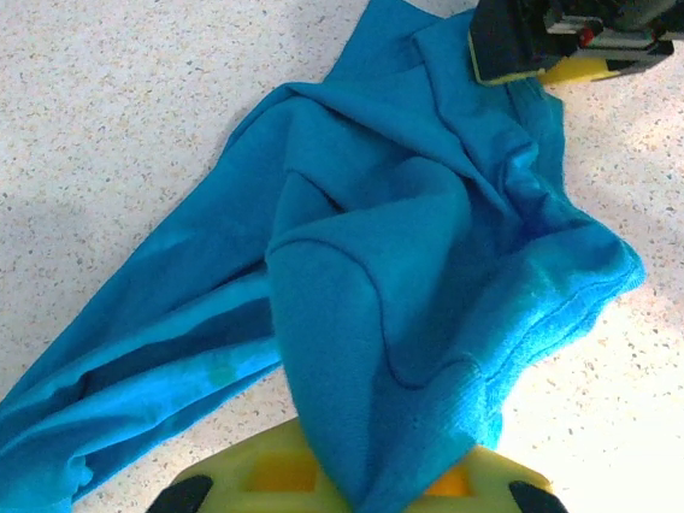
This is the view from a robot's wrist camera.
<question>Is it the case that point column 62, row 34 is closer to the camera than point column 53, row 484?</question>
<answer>no</answer>
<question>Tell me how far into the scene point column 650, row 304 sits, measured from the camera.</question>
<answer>28.7 cm</answer>
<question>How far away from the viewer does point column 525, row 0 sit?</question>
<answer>23.3 cm</answer>
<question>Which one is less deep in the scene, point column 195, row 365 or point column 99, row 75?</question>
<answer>point column 195, row 365</answer>
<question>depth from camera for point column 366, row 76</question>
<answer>33.8 cm</answer>
